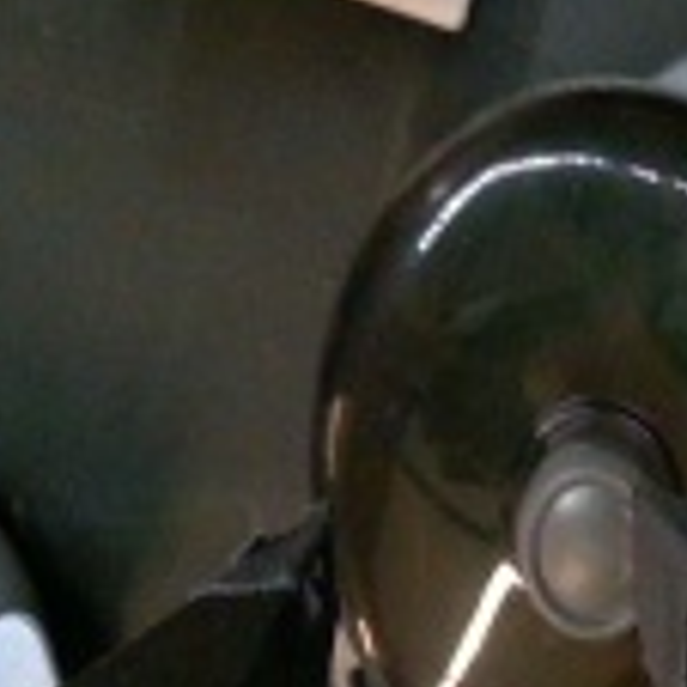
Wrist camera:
pixel (221,477) distance from lens: 295 millimetres
additional distance pixel (227,258) beyond pixel (677,428): 138 millimetres
pixel (246,489) camera range: 294 millimetres
pixel (33,665) depth from viewpoint: 266 millimetres
pixel (51,319) depth (from camera): 302 millimetres
distance from camera to pixel (465,398): 152 millimetres
